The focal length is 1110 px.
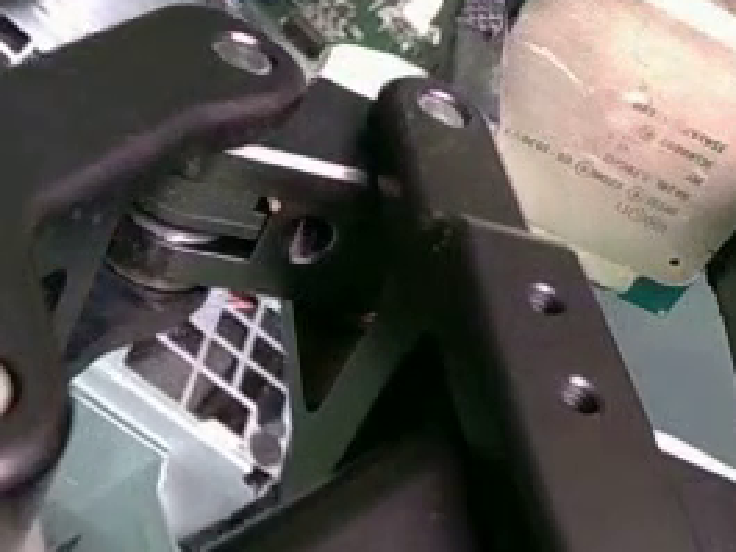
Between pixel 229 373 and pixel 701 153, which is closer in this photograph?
pixel 701 153

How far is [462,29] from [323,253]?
0.042 metres

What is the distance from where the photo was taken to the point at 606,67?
138 millimetres

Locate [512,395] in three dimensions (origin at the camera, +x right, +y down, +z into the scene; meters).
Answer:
(0.010, 0.008, 0.077)

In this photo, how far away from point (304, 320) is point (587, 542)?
0.051 meters

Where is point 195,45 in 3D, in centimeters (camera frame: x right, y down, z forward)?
(-1.6, -2.2, 10.6)

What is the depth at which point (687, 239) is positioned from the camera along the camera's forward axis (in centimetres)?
15.3

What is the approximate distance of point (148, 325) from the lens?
107 millimetres

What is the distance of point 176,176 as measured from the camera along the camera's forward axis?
0.103 m

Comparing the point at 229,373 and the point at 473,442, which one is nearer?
the point at 473,442

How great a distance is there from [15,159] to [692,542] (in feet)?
0.181

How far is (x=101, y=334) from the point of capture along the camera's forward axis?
0.104 m

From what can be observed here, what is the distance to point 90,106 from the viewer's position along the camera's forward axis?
0.093 metres

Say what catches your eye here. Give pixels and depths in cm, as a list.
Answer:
- cpu (690, 98): 13.9 cm

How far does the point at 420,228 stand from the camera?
97 millimetres

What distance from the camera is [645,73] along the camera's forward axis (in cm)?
13.8

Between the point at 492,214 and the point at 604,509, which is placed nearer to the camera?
the point at 604,509

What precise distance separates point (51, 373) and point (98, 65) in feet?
0.119
